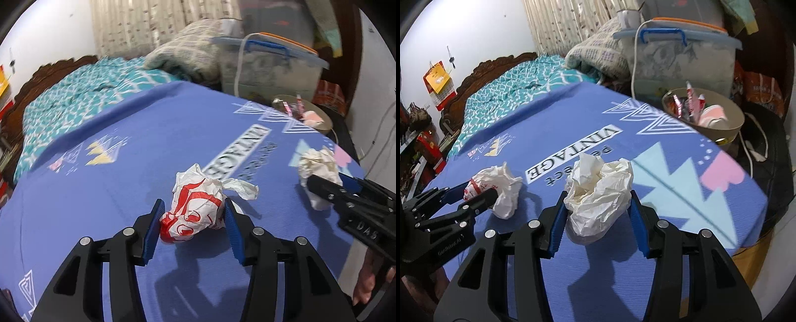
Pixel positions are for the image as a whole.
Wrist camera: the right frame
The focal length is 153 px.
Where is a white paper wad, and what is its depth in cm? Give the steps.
Position in the image: (598, 191)
Opposite edges: (566, 196), (629, 205)
Apparent span = √((629 − 566)² + (205 − 196)²) = 64 px
Physical span ≈ 4.6 cm
Distance from the camera = focal length × physical span ÷ apparent span = 153 × 4.6 ÷ 64 = 11.0 cm
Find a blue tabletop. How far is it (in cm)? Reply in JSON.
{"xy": [672, 198], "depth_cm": 14.1}
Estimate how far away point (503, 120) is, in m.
0.47
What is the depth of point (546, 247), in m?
0.06
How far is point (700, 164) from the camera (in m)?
0.16
